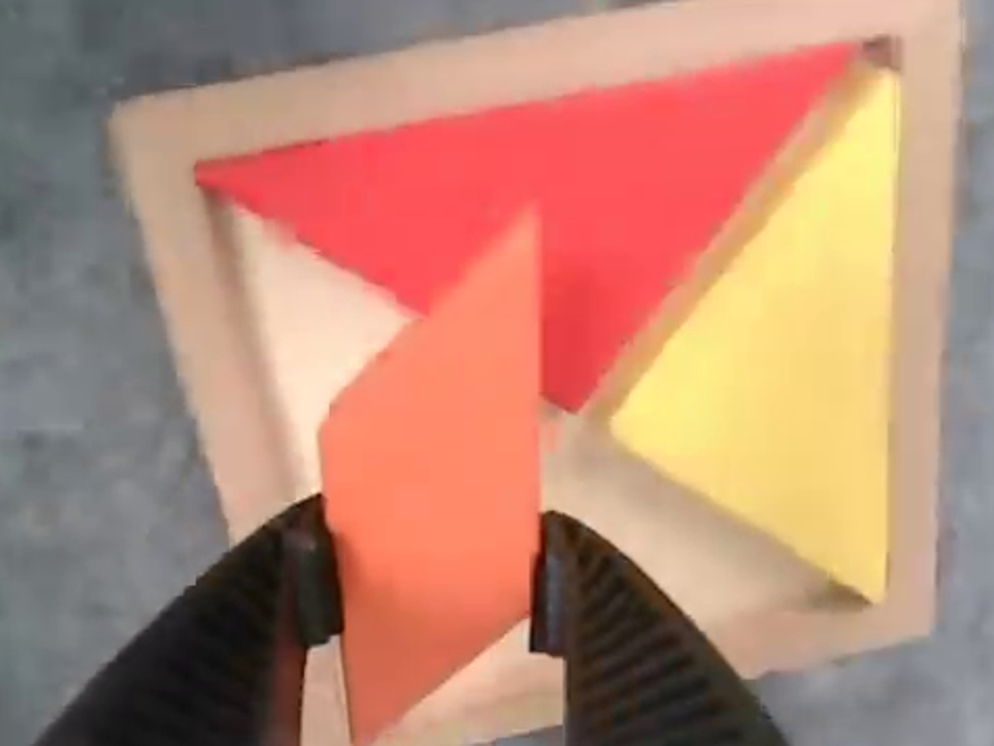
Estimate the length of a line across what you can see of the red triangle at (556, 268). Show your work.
Real size ≈ 4.9 cm
Edge pixels: (525, 103), (582, 404)
Apparent size = √((582 - 525)² + (404 - 103)²) = 306 px
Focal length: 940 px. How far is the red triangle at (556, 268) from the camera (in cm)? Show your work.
Depth = focal length × real size / apparent size = 940 × 4.9 / 306 = 15.1 cm
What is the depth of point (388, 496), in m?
0.115
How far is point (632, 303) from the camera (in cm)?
15.0
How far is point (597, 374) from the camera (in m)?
0.153
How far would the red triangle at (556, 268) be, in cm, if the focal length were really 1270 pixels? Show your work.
Depth = focal length × real size / apparent size = 1270 × 4.9 / 306 = 20.3 cm
